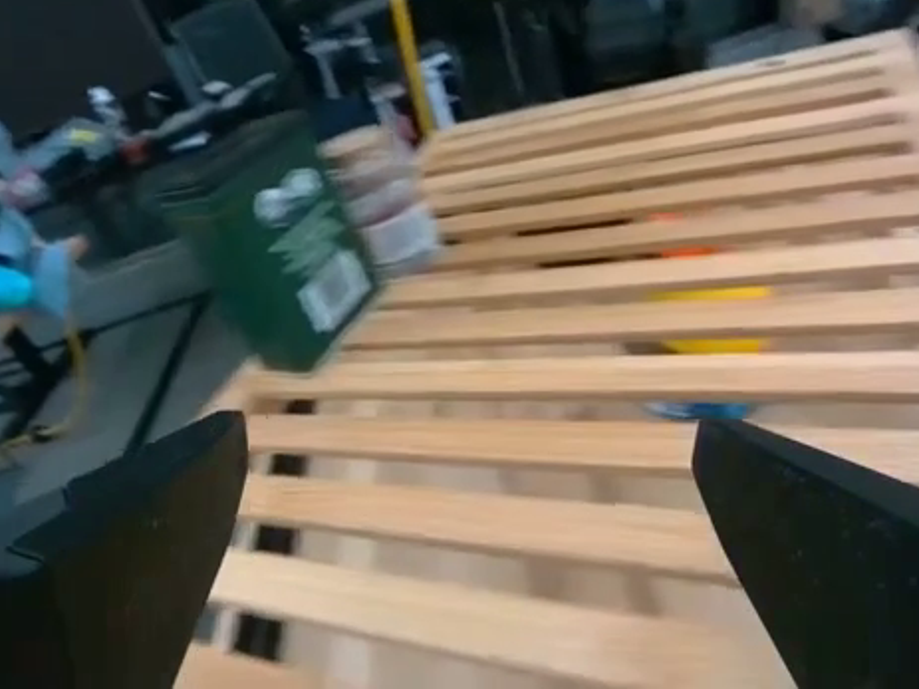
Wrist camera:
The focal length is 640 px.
What planar move lines the claw up with the smaller jar near <393, 201>, no forward motion (inches)?
=> 0.5 left, 0.7 up
How far does the arm still need to advance before the fingertips are even with the smaller jar near <393, 201> (inches)? Leave out the unit.
=> 6.8
